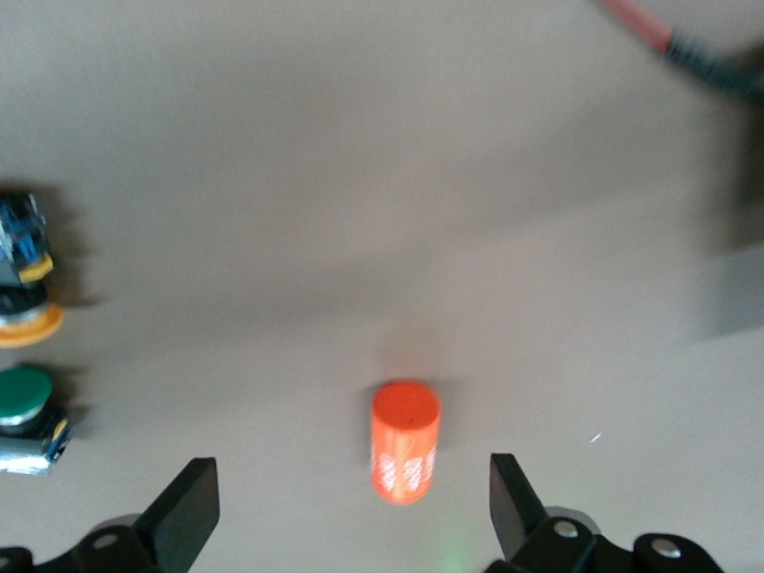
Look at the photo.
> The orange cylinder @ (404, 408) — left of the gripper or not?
no
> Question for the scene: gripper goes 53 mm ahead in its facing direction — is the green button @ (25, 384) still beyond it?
yes
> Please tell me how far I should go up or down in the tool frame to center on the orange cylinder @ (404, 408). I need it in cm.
For the arm to point straight at the orange cylinder @ (404, 408), its up/down shift in the gripper frame is 2.7 cm down.
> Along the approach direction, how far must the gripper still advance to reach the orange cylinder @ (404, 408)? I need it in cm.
About 13.7 cm, forward only.
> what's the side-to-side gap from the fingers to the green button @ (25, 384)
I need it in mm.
For the green button @ (25, 384): 220 mm to the left.
